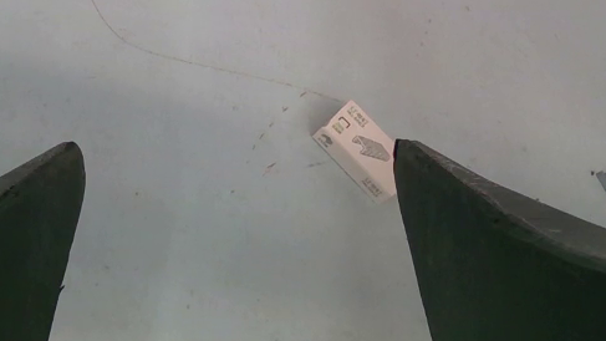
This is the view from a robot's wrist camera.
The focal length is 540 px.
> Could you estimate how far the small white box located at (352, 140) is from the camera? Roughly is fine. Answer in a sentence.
The depth of the small white box is 30 cm.
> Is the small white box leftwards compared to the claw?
no
